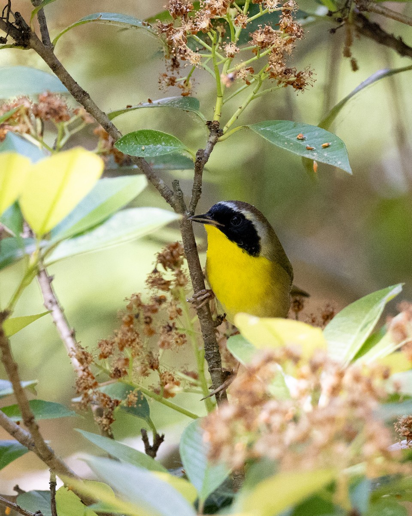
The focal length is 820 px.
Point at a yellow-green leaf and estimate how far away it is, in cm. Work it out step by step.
Position in the image: (280, 333)
Endpoints: (234, 323), (325, 342)
Size in the image = √((325 − 234)² + (342 − 323)²) = 93 px
Physical size ≈ 3.8 cm
Distance = focal length × physical size ÷ size in the image = 820 × 3.8 ÷ 93 = 33.5 cm
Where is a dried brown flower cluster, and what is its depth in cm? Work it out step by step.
Position in the image: (304, 416)
Endpoints: (208, 416), (383, 422)
Size in the image = √((383 − 208)² + (422 − 416)²) = 175 px
Physical size ≈ 6.6 cm
Distance = focal length × physical size ÷ size in the image = 820 × 6.6 ÷ 175 = 30.9 cm
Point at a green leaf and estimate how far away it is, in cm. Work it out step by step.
Position in the image: (114, 231)
Endpoints: (46, 259), (172, 212)
Size in the image = √((172 − 46)² + (259 − 212)²) = 134 px
Physical size ≈ 5.7 cm
Distance = focal length × physical size ÷ size in the image = 820 × 5.7 ÷ 134 = 34.9 cm
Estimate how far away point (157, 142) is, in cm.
49.1
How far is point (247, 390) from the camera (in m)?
0.321
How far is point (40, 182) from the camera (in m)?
0.333
